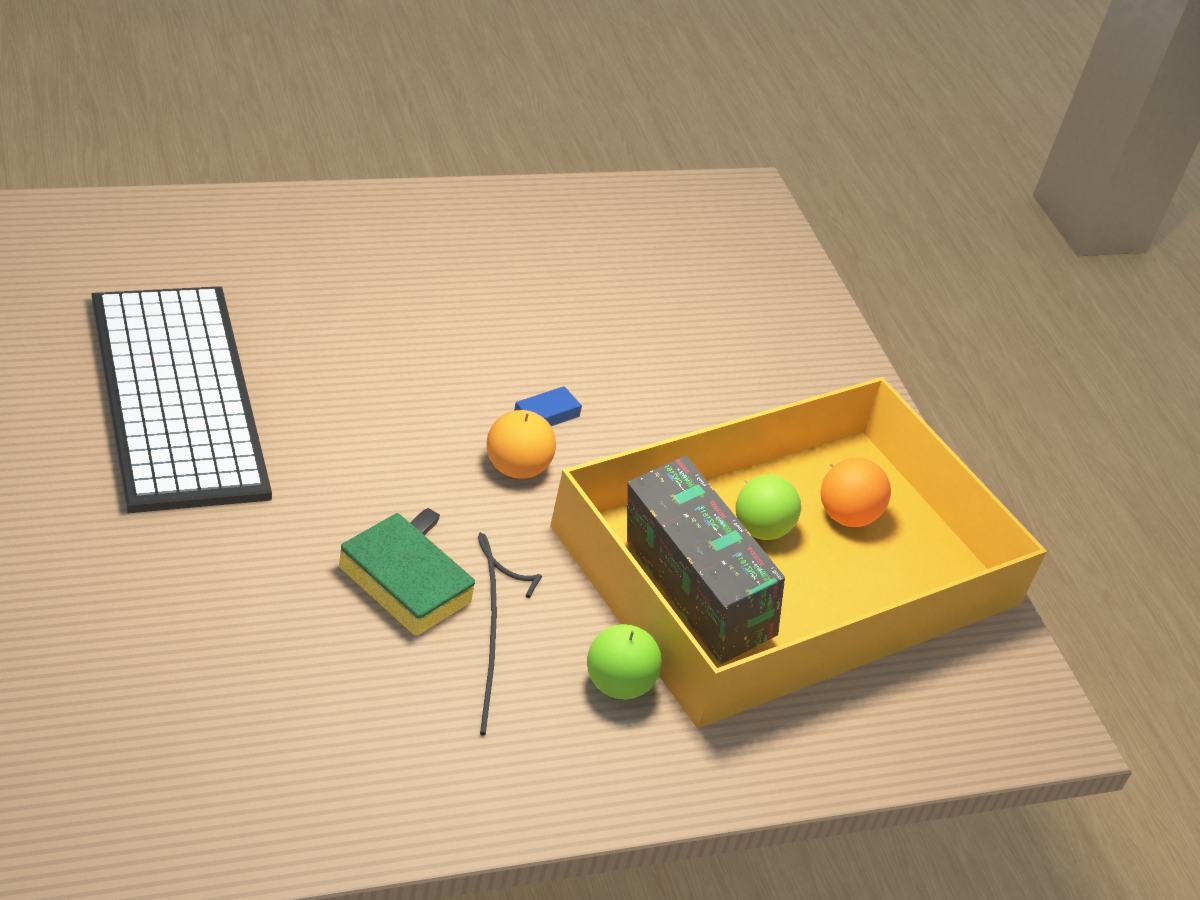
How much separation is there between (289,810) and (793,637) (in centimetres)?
49.3

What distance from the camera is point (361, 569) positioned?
1628 millimetres

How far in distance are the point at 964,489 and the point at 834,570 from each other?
0.515ft

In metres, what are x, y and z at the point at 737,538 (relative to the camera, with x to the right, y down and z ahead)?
(0.122, 0.078, 1.629)

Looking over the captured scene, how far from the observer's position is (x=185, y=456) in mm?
1699

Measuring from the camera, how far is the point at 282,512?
1692 mm

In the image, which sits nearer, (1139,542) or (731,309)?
(731,309)

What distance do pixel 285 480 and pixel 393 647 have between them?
0.221 meters

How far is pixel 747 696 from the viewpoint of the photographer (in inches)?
62.99

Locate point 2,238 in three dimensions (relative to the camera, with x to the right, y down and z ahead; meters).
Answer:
(-0.619, -0.219, 1.905)

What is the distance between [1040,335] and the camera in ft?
10.328

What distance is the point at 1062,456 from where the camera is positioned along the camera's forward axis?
2.923m

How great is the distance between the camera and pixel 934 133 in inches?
140.49

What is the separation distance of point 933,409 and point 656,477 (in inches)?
53.89

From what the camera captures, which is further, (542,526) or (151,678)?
(542,526)

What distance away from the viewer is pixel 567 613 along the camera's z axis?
5.454ft

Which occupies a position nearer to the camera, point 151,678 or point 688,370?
point 151,678
